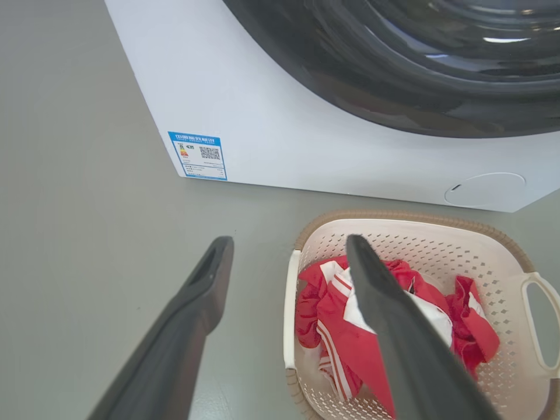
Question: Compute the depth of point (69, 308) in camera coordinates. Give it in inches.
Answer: 16.2 inches

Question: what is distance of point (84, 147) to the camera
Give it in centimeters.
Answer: 52.1 centimeters

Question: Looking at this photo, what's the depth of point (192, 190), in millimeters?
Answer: 498 millimeters

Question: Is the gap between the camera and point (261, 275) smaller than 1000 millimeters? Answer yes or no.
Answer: yes

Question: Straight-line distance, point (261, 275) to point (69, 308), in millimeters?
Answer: 273 millimeters

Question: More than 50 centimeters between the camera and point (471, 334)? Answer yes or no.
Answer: no

